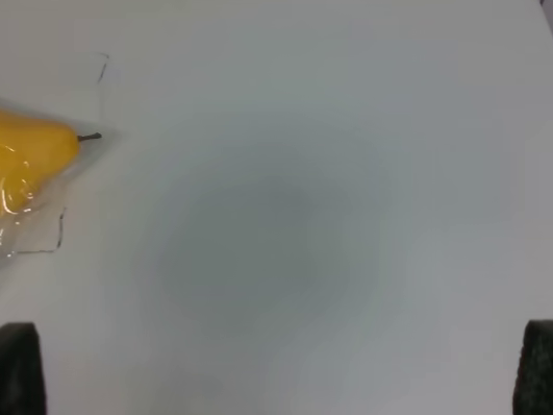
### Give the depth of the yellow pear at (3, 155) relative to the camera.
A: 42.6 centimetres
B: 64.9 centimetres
A: 42.6 centimetres

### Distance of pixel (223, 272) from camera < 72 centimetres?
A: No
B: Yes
B: Yes

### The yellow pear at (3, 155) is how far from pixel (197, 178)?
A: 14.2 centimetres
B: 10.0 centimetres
A: 14.2 centimetres

